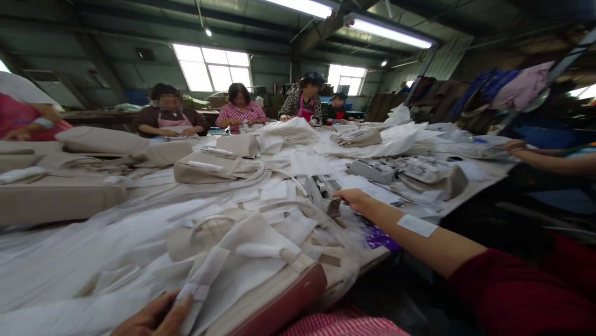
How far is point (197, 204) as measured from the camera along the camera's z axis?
547 millimetres

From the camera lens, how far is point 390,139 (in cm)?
98.2

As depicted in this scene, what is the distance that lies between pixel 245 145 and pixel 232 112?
0.958 m

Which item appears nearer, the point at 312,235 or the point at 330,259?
the point at 330,259

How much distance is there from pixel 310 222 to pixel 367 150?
0.689 metres

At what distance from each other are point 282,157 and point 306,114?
1114 mm

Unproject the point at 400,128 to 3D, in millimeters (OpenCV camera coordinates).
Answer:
(820, -414, 1130)

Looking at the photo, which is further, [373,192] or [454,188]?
[454,188]

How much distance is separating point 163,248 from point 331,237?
446 mm

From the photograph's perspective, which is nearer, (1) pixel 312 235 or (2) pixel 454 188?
(1) pixel 312 235

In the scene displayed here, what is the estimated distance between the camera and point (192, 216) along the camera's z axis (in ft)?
1.567

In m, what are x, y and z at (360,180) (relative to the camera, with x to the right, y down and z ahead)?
(0.305, 0.073, 0.675)

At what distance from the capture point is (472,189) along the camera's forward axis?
2.387ft

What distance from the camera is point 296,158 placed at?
81.0 centimetres

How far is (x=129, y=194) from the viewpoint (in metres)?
0.584

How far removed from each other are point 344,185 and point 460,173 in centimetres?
61.7

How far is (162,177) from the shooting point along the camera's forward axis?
0.714 m

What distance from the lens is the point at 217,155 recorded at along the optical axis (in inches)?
29.96

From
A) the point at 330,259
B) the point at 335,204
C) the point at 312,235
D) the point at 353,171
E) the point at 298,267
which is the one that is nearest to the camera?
the point at 298,267

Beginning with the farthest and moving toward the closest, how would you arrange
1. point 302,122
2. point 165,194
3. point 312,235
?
1. point 302,122
2. point 165,194
3. point 312,235

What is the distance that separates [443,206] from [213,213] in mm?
888

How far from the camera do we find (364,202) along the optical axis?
0.362 m

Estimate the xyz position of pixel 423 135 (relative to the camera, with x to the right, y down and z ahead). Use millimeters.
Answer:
(910, -314, 1022)
